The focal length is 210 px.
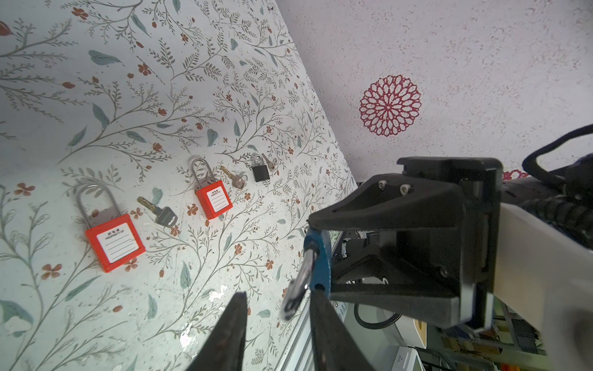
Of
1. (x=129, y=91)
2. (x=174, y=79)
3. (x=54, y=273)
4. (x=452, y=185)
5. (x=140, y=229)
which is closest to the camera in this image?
(x=452, y=185)

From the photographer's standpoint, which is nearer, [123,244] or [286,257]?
[123,244]

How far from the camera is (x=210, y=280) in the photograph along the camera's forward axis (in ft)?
0.979

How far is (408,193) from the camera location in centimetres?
13.4

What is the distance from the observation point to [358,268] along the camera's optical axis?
0.476 feet

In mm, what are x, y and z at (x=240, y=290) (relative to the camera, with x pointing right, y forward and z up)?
(-60, 327, -157)

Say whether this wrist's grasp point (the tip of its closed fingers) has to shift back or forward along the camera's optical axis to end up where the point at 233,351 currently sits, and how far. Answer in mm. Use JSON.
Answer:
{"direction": "back", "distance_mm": 21}

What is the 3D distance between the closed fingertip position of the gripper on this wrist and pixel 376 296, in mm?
68

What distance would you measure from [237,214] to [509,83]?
0.695 m

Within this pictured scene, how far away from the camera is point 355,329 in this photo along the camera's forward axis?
6.9 centimetres

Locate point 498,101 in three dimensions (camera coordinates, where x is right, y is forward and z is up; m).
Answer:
(0.551, 0.518, 0.192)

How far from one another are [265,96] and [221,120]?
15.2cm

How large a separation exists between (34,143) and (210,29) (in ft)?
1.115

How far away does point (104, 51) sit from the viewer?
27.0 centimetres

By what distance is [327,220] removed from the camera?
0.125 metres

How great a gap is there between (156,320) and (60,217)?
14.5cm

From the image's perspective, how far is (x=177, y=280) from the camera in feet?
0.882

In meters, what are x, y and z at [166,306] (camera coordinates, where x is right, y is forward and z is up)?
(-0.136, 0.254, -0.140)

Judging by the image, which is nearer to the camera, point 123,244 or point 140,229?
point 123,244

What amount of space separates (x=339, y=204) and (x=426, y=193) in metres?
0.050

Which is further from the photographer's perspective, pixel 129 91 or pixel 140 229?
pixel 129 91

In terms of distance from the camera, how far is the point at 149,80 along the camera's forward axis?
30.2cm

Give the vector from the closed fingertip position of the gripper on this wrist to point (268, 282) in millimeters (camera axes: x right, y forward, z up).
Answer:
(-17, 275, -113)

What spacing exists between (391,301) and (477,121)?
670 mm

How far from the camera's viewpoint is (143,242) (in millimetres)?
252

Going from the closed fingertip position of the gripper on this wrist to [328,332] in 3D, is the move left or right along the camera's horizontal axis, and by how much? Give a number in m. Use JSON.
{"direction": "right", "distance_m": 0.018}

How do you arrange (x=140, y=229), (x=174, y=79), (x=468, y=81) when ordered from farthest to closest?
(x=468, y=81) → (x=174, y=79) → (x=140, y=229)
